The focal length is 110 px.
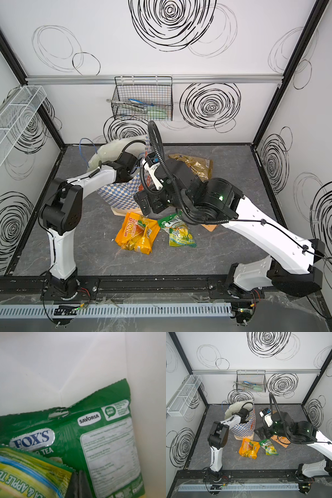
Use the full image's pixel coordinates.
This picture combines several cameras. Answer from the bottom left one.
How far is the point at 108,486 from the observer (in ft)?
0.340

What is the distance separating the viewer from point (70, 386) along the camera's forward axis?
109 millimetres

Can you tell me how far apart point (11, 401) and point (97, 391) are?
3.22 inches

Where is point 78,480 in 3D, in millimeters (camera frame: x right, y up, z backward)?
(-4, -45, -80)

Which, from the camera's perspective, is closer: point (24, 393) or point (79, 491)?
point (79, 491)

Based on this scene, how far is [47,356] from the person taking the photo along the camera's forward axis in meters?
0.100

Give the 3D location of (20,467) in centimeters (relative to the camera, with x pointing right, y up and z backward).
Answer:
(-4.9, -3.8, -8.3)

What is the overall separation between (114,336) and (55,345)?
2.36 inches

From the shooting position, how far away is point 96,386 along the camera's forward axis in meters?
0.113

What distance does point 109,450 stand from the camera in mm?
103

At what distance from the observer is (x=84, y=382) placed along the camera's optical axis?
0.110m

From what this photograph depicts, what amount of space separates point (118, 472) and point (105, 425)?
0.044 metres

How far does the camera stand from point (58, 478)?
91 millimetres

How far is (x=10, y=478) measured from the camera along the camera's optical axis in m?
0.080

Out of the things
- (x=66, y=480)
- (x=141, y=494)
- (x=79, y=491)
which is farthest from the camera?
(x=141, y=494)

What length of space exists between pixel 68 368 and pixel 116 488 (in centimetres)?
11.8

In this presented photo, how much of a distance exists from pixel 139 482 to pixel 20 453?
119 mm

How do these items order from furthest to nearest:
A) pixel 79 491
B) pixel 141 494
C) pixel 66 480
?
1. pixel 141 494
2. pixel 66 480
3. pixel 79 491

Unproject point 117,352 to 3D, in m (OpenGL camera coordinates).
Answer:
(0.035, 0.060, -0.113)

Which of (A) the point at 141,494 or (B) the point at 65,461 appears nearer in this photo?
(B) the point at 65,461

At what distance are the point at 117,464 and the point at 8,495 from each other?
9.2 cm

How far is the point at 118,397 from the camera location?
10.9cm

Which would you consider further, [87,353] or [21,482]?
[87,353]
